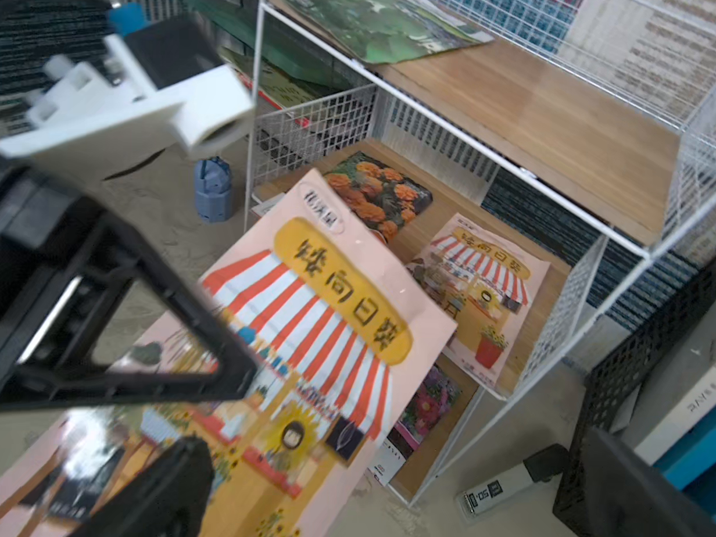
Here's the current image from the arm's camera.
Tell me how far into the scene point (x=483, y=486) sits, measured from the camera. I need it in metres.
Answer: About 0.478m from the camera.
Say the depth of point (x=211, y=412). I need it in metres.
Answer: Estimated at 0.176m.
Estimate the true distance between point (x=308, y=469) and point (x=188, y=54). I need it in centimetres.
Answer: 17.7cm or so.
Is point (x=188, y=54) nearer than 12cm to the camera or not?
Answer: no
